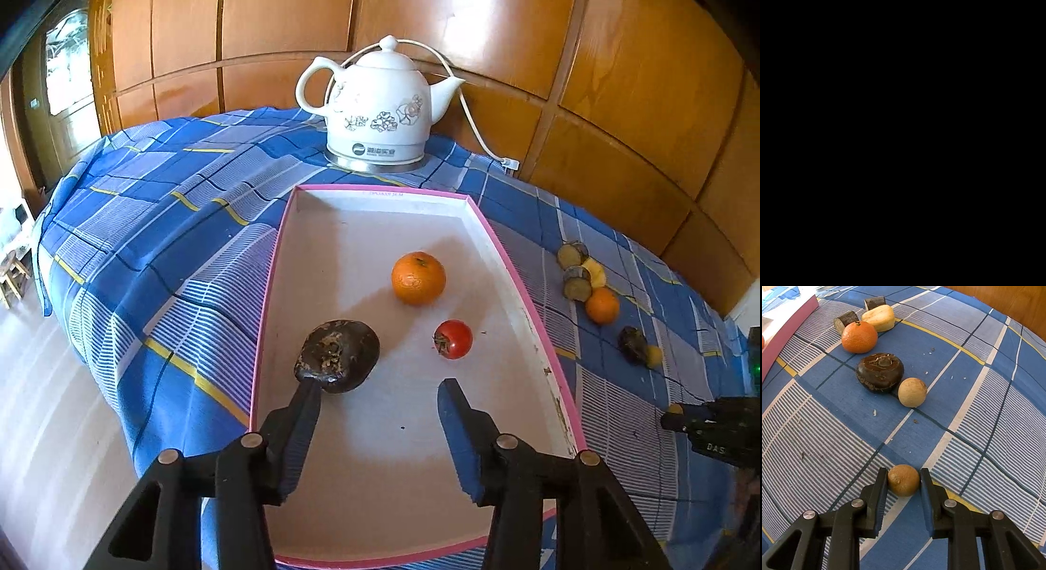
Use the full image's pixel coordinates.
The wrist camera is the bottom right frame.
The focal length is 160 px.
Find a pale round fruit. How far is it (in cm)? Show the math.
Position in the image: (912, 392)
Edge pixels: (906, 407), (916, 378)
Span in pixels = sqrt((916 - 906)^2 + (407 - 378)^2) = 31 px
Actual span: about 2.6 cm
Depth = focal length * actual span / span in pixels = 160 * 2.6 / 31 = 13.4 cm
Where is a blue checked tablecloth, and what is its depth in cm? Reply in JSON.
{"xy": [997, 410], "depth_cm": 15.0}
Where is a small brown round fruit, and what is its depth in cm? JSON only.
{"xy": [903, 480], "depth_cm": 10.8}
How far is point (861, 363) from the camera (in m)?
0.14
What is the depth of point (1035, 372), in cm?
17.6
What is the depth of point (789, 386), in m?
0.15
